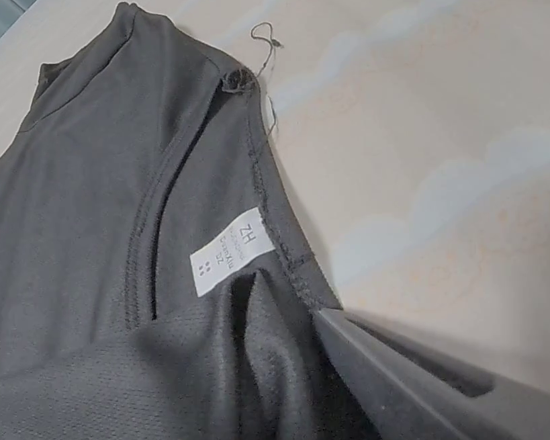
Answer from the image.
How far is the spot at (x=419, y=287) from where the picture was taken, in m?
Approximately 0.102 m.
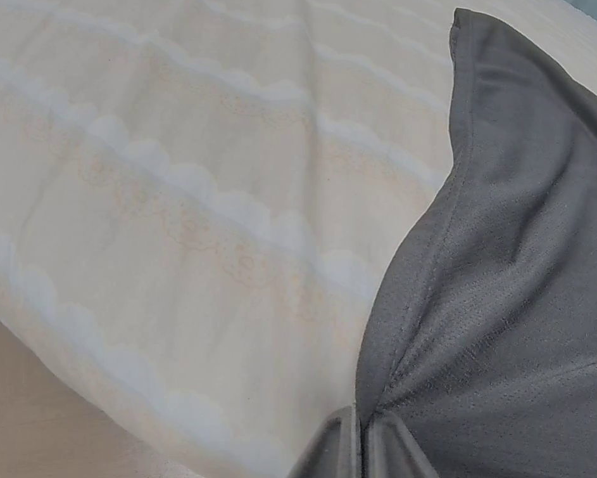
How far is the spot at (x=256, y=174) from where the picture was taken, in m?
Approximately 0.153 m.
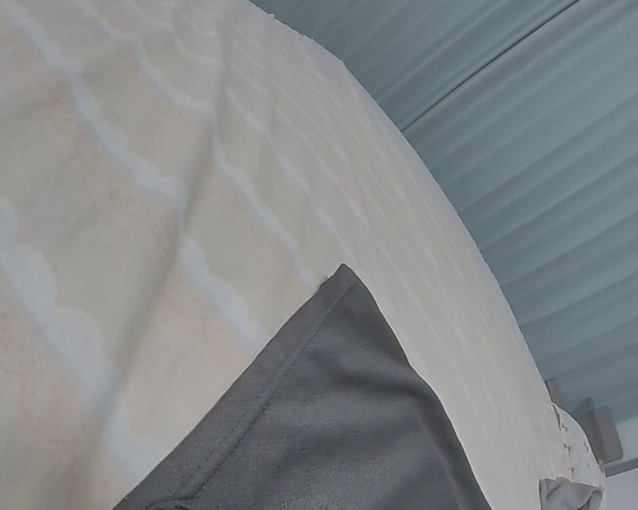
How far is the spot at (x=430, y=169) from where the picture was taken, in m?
Approximately 1.551 m.
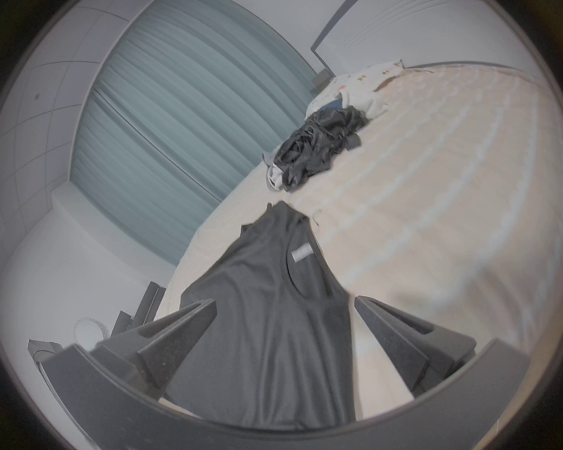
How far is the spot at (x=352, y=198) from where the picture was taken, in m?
Approximately 0.241 m.
